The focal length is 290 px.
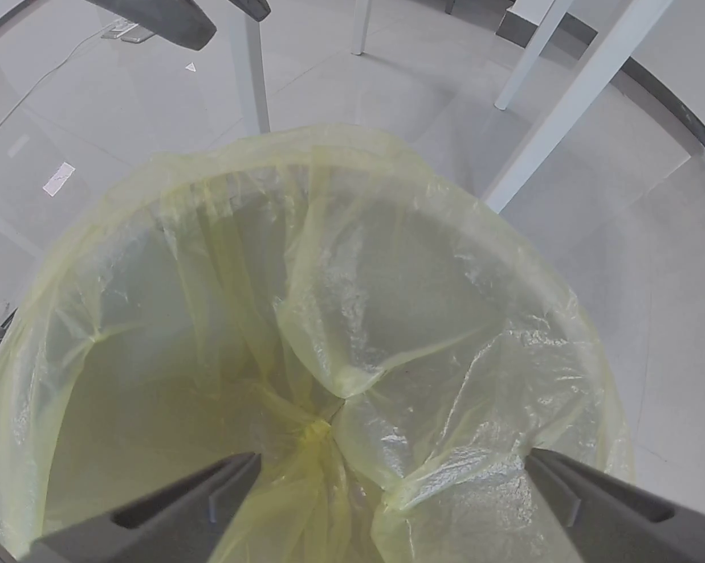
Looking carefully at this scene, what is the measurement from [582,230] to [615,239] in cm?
8.7

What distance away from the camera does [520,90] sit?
572 mm

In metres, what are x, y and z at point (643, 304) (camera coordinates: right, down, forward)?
(0.491, 0.028, 0.360)

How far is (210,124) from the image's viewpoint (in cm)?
44.1

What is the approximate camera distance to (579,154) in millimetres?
500

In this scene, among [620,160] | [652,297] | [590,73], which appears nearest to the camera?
[590,73]

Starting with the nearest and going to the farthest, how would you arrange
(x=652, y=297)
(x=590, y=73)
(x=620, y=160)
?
(x=590, y=73)
(x=652, y=297)
(x=620, y=160)

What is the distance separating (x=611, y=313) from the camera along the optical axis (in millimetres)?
348

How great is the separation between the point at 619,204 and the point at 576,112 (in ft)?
1.424

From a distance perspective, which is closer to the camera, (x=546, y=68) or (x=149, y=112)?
(x=149, y=112)

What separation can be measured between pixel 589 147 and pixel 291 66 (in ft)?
2.172

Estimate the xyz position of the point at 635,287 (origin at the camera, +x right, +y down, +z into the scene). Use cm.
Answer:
(47.9, -0.1, 37.2)

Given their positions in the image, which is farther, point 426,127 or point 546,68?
point 546,68

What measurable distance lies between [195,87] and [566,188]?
0.713 meters

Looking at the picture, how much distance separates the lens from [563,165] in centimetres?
47.3

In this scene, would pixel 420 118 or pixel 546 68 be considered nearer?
pixel 420 118

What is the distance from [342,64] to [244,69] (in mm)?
333

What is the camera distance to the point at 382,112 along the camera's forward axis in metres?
0.477

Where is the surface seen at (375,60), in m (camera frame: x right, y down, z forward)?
(0.037, -0.470, 0.553)

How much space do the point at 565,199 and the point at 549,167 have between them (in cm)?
7.7

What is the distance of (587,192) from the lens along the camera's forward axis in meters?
0.452

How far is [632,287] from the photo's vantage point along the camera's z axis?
372mm

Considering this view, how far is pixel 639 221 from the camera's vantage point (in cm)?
44.2
